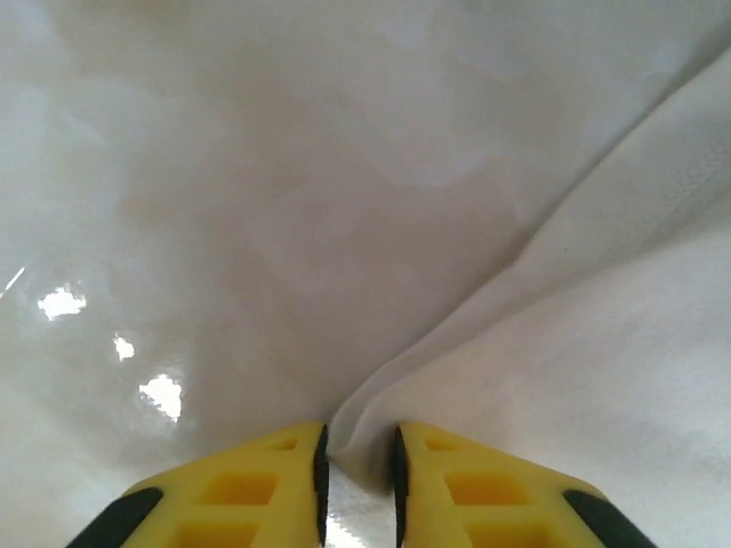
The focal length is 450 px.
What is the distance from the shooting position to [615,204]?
0.092m

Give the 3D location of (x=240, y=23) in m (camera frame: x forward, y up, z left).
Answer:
(0.079, 0.045, 0.021)

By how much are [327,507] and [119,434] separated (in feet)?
0.145

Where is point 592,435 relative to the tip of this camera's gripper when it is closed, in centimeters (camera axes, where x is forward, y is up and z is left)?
(0.6, -0.1, -5.2)

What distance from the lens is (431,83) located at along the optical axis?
84 millimetres

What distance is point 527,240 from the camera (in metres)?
0.091

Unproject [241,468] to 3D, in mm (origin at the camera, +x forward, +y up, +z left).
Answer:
(72, -31, 19)

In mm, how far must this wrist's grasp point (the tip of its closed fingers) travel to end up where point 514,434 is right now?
34

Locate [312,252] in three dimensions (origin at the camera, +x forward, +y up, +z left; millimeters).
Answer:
(87, 5, 9)

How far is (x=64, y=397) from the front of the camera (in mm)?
86

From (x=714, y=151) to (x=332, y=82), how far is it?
0.080 metres

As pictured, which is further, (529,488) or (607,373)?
(607,373)

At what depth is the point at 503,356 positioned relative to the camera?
3.66 inches

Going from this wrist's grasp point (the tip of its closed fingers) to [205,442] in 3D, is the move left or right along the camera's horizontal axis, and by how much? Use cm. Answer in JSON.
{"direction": "left", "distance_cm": 3.2}

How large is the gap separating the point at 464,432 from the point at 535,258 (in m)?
0.039

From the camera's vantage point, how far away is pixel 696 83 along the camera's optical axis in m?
0.090

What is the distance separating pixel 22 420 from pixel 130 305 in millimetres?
31

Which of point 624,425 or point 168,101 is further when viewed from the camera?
point 624,425

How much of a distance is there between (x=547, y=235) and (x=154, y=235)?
0.077 m

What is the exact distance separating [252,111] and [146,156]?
2.1 centimetres

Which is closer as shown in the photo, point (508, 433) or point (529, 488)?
point (529, 488)

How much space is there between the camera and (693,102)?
0.296 feet

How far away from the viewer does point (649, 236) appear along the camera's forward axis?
9.4 cm

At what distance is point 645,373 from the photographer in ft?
0.324
